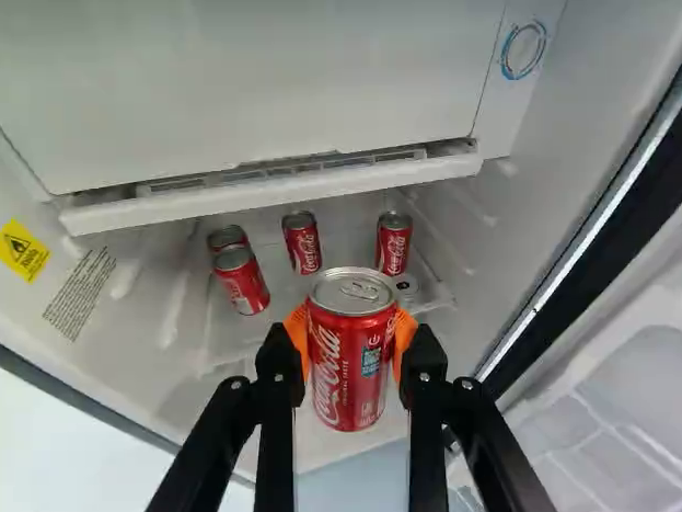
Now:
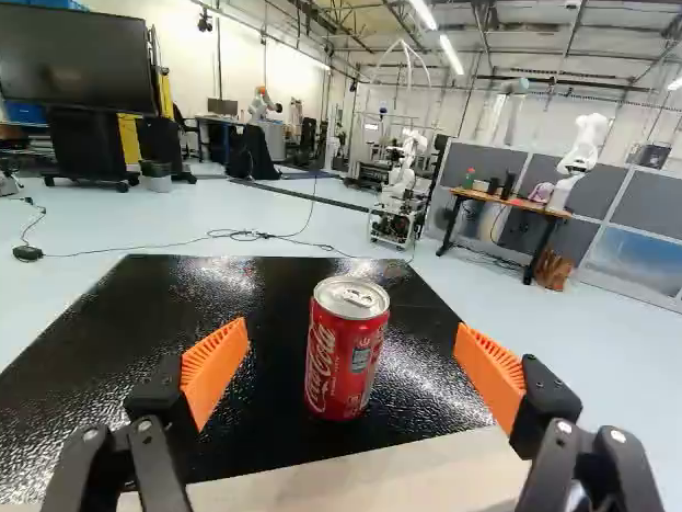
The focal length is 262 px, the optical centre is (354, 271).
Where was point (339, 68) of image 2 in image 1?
out of view
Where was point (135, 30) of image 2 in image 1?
out of view
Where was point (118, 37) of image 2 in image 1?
out of view
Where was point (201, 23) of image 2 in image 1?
out of view
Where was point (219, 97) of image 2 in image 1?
out of view
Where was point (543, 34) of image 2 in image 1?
out of view
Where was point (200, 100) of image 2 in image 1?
out of view
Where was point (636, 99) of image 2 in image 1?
out of view
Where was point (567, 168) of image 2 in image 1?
out of view
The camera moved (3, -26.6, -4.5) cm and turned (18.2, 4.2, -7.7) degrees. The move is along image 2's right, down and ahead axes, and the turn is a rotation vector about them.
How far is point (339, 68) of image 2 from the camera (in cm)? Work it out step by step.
Match in image 1: out of view, so can't triangulate
Depth by eye: about 750.9 cm
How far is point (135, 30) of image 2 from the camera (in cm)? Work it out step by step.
Match in image 1: out of view, so can't triangulate
Depth by eye: about 250.3 cm
